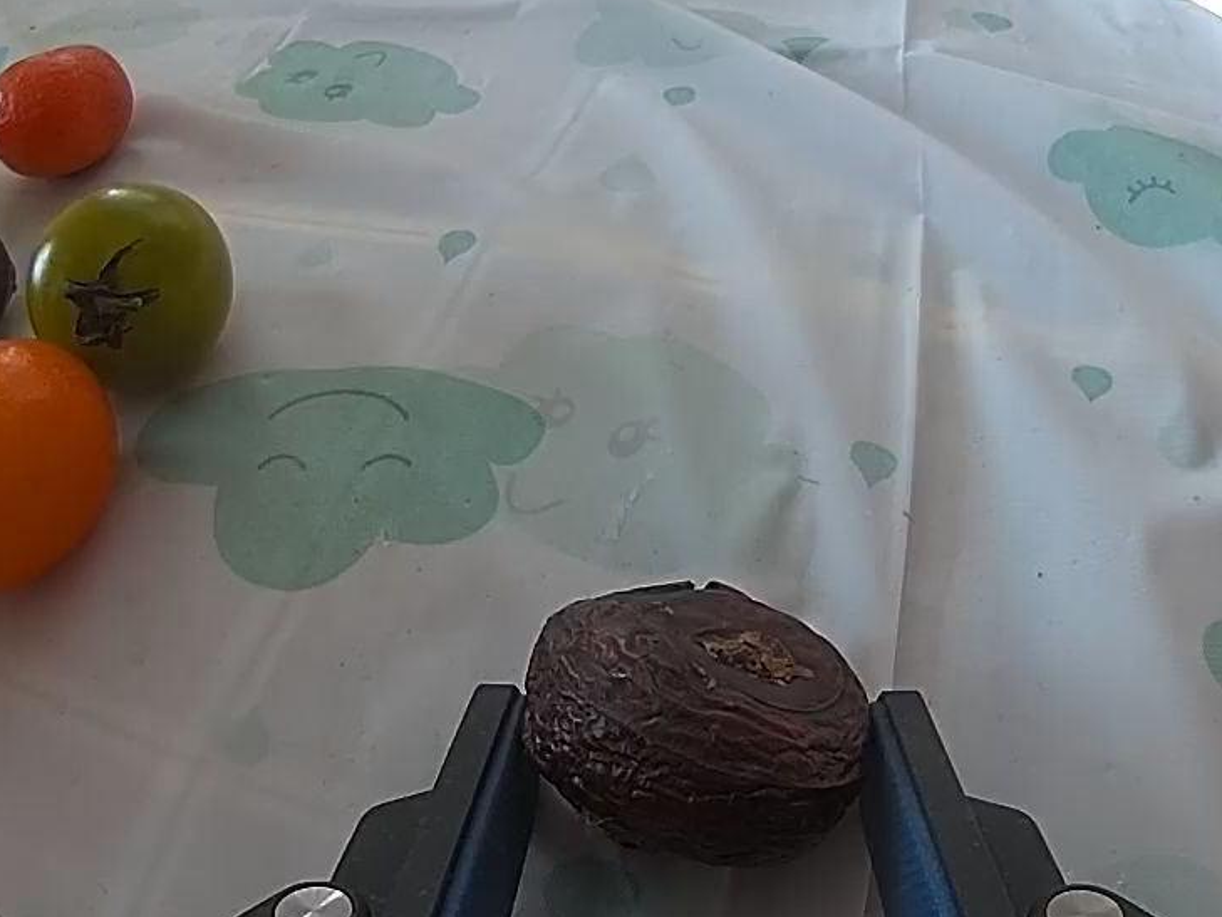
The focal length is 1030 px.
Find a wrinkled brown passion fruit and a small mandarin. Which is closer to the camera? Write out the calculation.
Wrinkled brown passion fruit: at (694, 741), depth ~ 10.3 cm
Small mandarin: at (59, 108), depth ~ 19.4 cm
Depths: 10.3 < 19.4
Closer: wrinkled brown passion fruit
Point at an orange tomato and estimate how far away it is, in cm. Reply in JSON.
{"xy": [9, 460], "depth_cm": 12.5}
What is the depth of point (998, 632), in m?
0.138
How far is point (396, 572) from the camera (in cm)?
14.4
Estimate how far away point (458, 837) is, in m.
0.090
